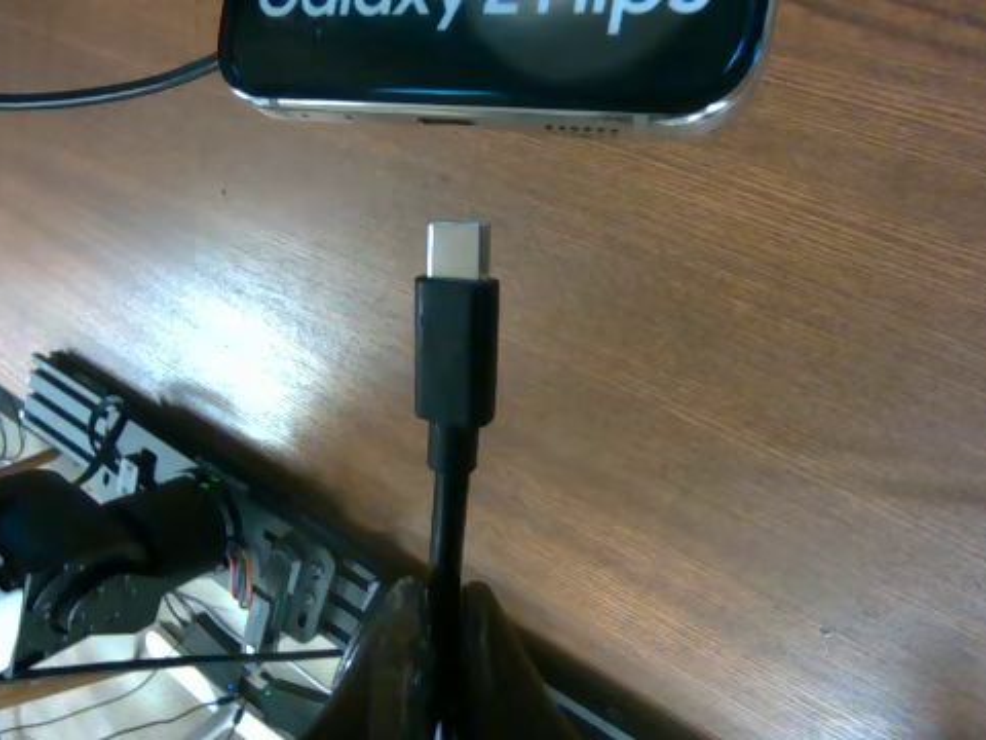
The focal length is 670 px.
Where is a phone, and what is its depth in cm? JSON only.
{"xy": [592, 68], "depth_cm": 7.6}
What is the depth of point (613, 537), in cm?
33.6
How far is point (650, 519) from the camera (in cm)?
32.6
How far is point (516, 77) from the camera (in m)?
0.079
